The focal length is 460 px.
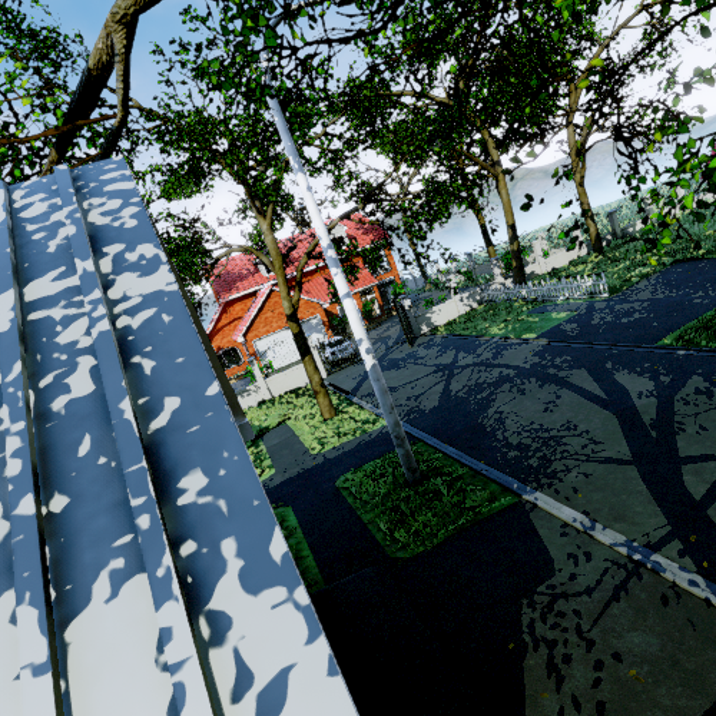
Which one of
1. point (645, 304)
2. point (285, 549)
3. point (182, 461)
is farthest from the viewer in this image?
point (645, 304)

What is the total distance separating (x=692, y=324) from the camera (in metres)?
13.5

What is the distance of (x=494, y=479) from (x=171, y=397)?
28.1 ft

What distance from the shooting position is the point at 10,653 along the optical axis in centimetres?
168

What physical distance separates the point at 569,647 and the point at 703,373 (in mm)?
8386

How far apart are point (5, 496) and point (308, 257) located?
50.3 feet

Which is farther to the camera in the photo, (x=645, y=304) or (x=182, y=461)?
(x=645, y=304)

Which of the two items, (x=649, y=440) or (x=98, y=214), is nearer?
(x=98, y=214)

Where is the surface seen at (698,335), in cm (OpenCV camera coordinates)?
(955, -60, 1277)

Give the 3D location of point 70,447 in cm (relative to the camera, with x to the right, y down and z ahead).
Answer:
(-138, 43, 221)

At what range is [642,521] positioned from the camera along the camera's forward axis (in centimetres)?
703

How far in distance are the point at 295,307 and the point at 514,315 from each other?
1196cm

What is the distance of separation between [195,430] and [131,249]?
1.58 meters

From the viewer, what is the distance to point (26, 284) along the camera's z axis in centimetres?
295

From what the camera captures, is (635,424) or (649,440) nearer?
(649,440)

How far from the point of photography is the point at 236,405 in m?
7.13

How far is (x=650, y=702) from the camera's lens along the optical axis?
14.9ft

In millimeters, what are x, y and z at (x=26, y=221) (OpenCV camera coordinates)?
(-2399, -982, 3377)

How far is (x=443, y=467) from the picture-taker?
1098cm

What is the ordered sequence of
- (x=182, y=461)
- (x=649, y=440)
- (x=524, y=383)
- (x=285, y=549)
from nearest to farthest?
(x=285, y=549) → (x=182, y=461) → (x=649, y=440) → (x=524, y=383)

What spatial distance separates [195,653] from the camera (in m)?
1.61

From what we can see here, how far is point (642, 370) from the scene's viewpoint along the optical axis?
476 inches

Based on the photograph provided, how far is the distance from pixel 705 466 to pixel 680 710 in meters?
4.60
